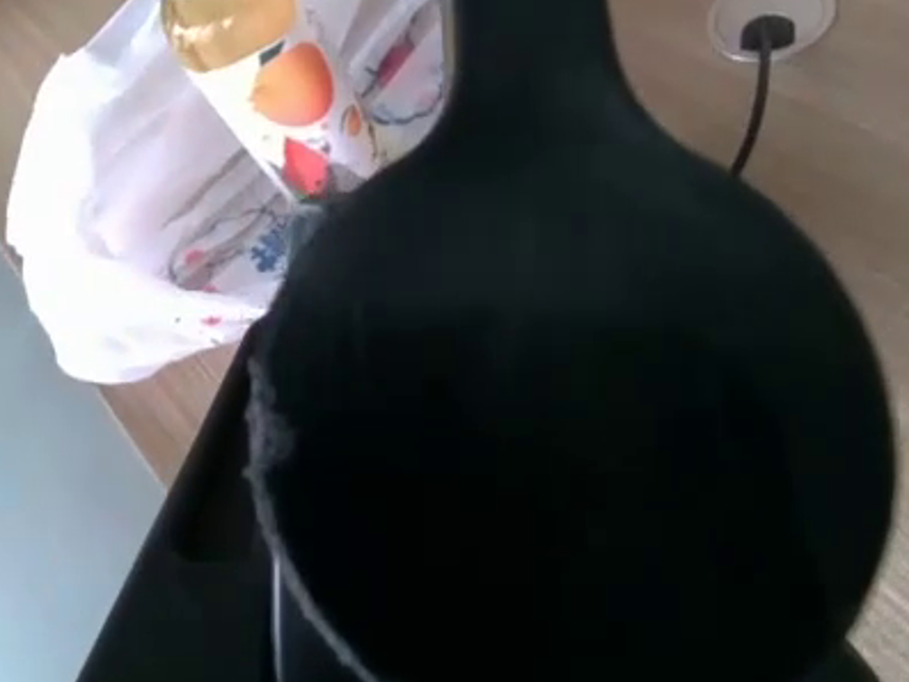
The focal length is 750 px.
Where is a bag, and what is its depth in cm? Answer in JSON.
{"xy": [154, 232], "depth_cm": 46.6}
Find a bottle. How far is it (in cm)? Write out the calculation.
Location: (255, 56)
Opposite edges: (206, 97), (319, 37)
Size in pixels = sqrt((319 - 206)^2 + (97 - 37)^2) = 128 px
Physical size ≈ 6.0 cm
Distance from the camera = focal length * physical size / size in pixels = 750 * 6.0 / 128 = 35.2 cm
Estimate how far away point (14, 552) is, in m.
1.394
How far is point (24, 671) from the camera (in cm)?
128.2
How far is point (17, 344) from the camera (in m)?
1.619
